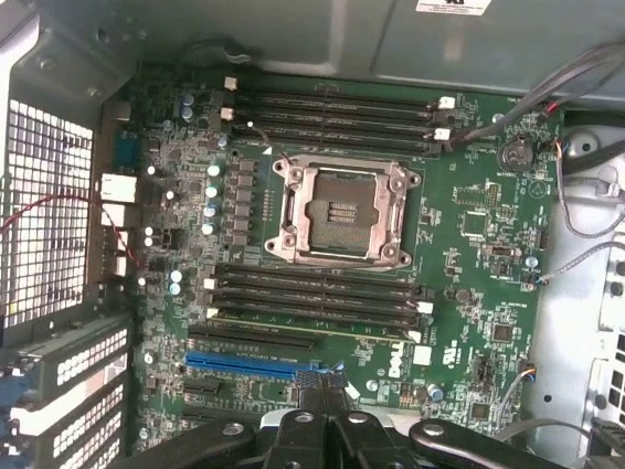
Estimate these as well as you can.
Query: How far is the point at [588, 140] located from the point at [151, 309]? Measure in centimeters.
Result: 34
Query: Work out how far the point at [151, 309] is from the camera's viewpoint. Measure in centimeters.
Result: 32
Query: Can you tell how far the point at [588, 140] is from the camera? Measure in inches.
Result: 13
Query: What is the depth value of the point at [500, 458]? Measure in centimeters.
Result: 9
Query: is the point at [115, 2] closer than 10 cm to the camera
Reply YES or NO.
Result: NO
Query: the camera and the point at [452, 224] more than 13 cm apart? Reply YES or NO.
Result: YES
